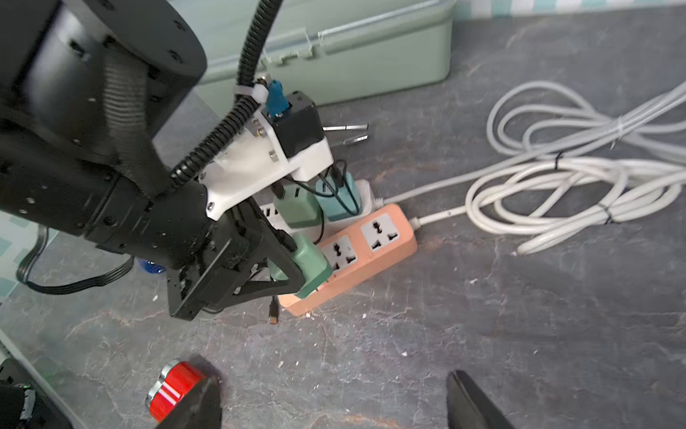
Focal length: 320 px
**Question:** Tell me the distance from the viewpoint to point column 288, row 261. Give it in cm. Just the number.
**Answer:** 24.8

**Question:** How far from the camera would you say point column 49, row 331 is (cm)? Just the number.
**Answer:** 47.1

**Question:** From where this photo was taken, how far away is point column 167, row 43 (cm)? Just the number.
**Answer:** 13.9

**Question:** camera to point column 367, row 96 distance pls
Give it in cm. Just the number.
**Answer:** 51.3

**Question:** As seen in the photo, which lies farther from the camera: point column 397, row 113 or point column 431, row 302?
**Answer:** point column 397, row 113

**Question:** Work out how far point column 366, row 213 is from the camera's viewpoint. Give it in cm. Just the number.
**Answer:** 37.0

